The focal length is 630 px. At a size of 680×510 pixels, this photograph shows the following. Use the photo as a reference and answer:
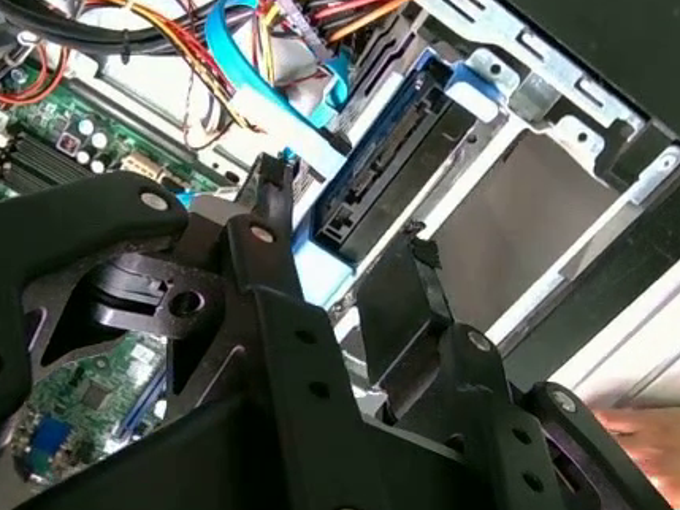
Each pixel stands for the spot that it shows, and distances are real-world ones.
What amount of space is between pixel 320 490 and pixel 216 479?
1.2 centimetres

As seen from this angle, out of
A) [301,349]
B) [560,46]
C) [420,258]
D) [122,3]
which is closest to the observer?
[301,349]

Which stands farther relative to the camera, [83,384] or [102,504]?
[83,384]

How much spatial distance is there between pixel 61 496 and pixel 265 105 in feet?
0.410

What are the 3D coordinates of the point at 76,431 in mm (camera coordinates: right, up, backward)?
(-191, -128, -438)

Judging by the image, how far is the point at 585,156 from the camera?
20.3 cm

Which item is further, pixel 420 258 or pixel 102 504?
pixel 420 258

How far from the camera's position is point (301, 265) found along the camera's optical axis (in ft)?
0.727

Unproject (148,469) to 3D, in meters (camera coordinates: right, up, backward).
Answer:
(-0.021, -0.023, -0.065)

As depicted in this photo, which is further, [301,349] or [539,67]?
[539,67]

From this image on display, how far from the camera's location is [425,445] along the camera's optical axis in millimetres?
92

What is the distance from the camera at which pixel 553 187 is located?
0.876 ft

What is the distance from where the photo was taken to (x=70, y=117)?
1.104 ft

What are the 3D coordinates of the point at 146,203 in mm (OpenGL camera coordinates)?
(-32, 9, -104)

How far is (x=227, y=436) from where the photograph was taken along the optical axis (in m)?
0.075

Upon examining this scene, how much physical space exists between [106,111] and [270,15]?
19.4 centimetres

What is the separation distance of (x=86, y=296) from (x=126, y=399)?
1.175ft

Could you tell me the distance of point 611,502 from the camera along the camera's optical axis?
0.103 meters

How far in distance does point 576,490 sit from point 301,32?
0.129m

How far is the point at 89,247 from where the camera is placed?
0.088 meters

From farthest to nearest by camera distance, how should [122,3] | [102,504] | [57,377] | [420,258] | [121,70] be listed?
[57,377] > [121,70] > [122,3] > [420,258] > [102,504]

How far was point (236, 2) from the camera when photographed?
204mm

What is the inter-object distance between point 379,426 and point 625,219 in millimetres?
145
